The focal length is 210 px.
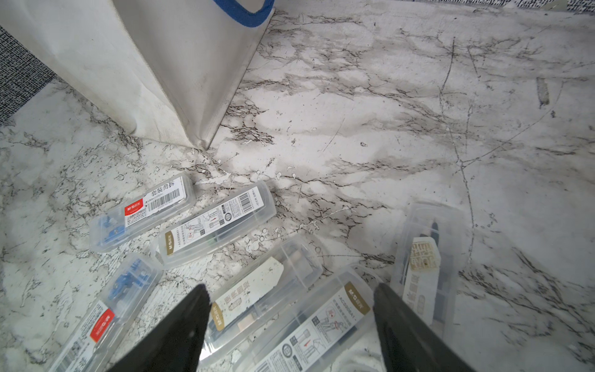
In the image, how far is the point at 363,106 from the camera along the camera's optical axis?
0.899ft

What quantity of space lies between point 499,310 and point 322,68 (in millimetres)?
321

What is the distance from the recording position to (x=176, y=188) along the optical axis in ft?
0.819

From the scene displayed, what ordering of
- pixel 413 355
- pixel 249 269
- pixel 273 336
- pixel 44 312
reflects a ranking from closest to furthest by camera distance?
pixel 413 355 < pixel 273 336 < pixel 249 269 < pixel 44 312

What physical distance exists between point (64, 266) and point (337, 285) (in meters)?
0.323

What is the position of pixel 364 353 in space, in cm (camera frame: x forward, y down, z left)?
(17.1, 13.2, -6.2)

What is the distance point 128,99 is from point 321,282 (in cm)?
32.8

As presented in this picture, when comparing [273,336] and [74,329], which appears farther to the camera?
[74,329]

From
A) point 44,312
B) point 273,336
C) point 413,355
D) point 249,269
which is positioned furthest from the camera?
point 44,312

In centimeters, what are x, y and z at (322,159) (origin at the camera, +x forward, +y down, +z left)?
(25.2, -2.4, -3.9)

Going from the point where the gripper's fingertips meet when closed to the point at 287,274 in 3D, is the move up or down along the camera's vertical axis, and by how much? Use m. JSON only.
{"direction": "down", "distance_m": 0.029}

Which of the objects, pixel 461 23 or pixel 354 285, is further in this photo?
pixel 461 23

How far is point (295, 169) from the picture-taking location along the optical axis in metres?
0.252

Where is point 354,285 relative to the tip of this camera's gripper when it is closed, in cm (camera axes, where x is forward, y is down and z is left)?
(8.1, 3.2, -5.4)

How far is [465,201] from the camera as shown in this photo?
0.668 feet

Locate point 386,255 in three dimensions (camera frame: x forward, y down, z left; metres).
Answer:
(0.197, 0.066, -0.091)

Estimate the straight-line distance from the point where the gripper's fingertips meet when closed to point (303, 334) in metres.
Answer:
0.099

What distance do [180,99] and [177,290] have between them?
19.9 centimetres

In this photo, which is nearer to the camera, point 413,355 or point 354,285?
point 413,355

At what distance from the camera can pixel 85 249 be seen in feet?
0.844

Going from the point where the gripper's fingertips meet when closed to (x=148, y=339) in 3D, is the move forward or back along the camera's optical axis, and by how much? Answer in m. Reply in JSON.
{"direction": "back", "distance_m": 0.030}

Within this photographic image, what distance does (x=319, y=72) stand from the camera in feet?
1.032

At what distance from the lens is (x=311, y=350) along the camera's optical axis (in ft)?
0.534

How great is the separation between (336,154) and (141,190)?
262 millimetres

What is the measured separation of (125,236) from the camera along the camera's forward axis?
0.243m

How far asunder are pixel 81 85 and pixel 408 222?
1.312ft

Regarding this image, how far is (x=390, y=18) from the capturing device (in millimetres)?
339
